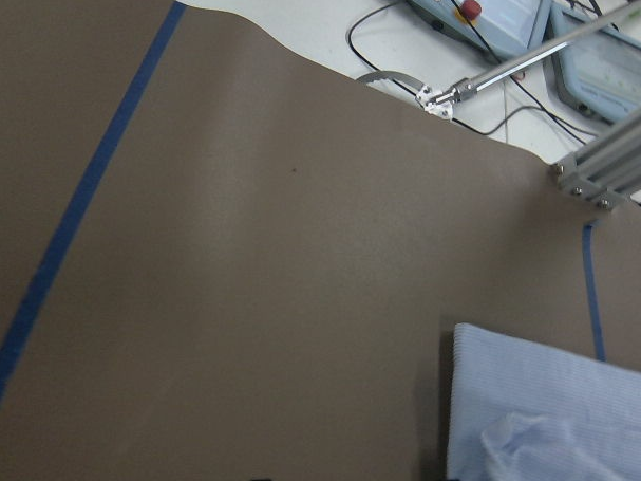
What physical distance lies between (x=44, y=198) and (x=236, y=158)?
4.81 inches

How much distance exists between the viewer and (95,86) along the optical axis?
0.33 meters

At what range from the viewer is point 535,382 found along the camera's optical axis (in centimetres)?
35.9

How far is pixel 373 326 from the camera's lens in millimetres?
328

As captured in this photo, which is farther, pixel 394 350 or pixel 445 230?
pixel 445 230

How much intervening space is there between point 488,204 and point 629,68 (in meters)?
0.58

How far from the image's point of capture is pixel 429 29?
686mm

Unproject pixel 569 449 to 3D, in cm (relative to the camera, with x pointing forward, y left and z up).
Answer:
(34.3, -17.4, -14.6)

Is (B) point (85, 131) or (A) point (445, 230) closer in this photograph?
(B) point (85, 131)

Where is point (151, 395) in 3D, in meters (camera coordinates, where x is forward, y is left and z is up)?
(0.260, 0.089, -0.082)

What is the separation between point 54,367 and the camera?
0.815ft

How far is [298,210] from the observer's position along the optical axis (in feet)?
1.13

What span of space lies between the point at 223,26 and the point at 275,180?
0.467 feet

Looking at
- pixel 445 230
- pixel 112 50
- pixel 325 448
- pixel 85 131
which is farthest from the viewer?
pixel 445 230

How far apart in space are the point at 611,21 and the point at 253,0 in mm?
575

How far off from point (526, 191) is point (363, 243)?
18.7cm

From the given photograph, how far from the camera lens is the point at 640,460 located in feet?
1.19

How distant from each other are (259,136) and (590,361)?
0.31 meters

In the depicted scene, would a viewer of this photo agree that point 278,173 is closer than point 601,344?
Yes

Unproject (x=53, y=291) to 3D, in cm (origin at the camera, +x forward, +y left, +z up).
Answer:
(26.4, 14.3, -2.7)

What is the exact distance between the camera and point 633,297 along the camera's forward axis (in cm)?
44.1

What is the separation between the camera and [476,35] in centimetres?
67.1

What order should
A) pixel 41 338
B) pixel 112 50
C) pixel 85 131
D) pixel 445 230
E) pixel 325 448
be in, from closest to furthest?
pixel 41 338 < pixel 325 448 < pixel 85 131 < pixel 112 50 < pixel 445 230
